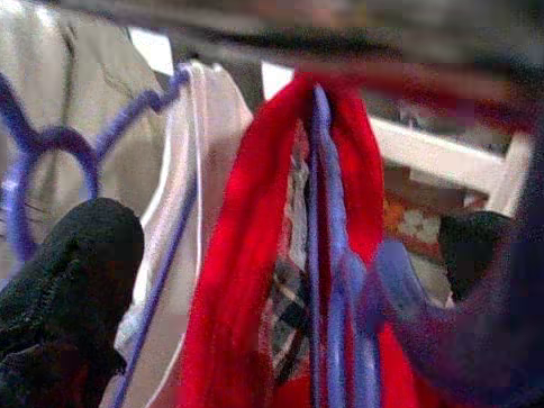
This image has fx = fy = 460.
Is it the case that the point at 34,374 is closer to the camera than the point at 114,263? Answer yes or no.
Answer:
Yes
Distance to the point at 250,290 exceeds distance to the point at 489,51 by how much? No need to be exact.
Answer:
About 13 cm
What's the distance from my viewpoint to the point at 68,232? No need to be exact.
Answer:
About 8 cm
